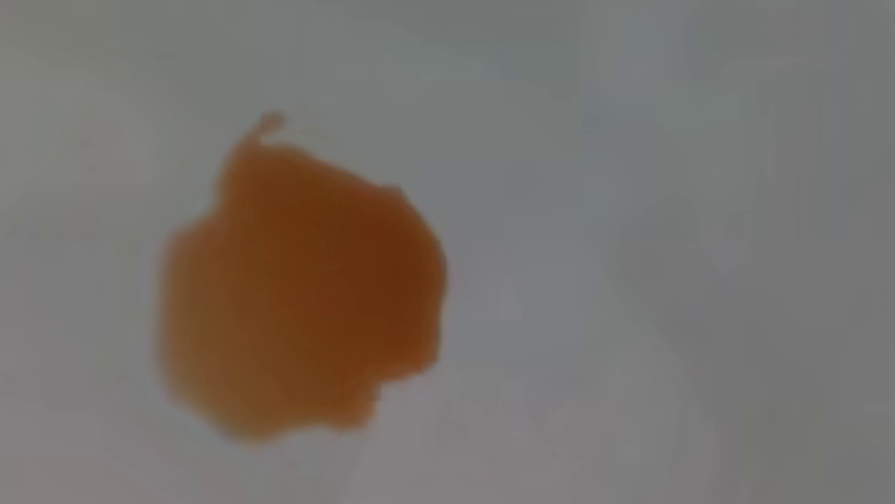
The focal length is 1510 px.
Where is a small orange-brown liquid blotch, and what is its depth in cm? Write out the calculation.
Pixel: (299, 292)
Edge pixels: (215, 422), (382, 187)
Size in the image = √((382 - 215)² + (422 - 187)²) = 288 px
Real size ≈ 5.5 cm
Depth = focal length × real size / size in the image = 1510 × 5.5 / 288 = 28.8 cm
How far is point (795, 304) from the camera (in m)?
0.297
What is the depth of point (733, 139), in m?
0.317
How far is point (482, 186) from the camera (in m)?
0.306
